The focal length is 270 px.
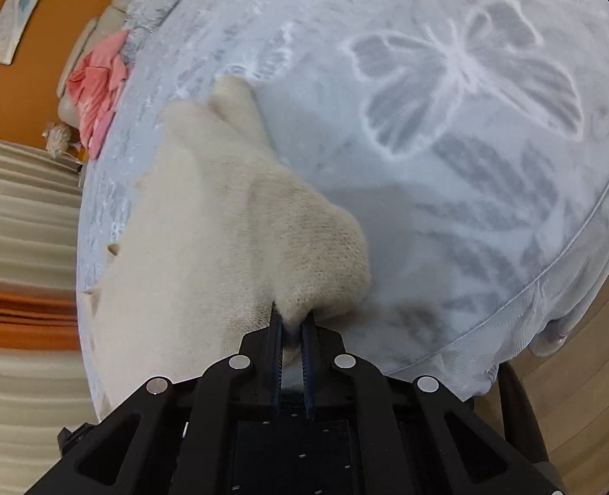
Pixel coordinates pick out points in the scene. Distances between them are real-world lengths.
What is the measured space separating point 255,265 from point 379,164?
79mm

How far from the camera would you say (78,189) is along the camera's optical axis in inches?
63.62

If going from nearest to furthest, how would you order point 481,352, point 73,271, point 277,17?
point 481,352 < point 277,17 < point 73,271

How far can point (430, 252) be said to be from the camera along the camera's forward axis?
0.104 metres

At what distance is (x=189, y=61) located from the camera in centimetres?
33.1

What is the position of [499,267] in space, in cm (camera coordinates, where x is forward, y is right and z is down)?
(8.6, 7.9, 0.8)

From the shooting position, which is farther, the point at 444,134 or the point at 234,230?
the point at 234,230

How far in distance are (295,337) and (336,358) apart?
0.118ft

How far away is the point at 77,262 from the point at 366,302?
109.5cm

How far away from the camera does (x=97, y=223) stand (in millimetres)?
537

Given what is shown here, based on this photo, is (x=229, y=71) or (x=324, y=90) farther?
(x=229, y=71)

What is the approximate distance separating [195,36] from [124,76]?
37.70 inches

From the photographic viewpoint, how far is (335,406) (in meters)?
0.063

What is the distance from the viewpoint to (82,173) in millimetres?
1550

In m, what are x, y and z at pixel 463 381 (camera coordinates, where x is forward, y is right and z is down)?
(0.087, 0.068, 0.056)

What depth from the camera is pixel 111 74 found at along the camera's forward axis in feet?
2.925

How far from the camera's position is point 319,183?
0.143 meters

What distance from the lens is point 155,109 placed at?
375mm

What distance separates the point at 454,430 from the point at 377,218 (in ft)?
0.309

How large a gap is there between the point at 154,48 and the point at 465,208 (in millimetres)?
1097

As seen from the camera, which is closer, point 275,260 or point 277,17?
point 275,260

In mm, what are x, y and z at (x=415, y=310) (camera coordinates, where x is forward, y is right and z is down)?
(105, 47, 27)

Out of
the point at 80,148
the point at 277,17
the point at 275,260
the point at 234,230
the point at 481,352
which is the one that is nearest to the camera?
the point at 481,352
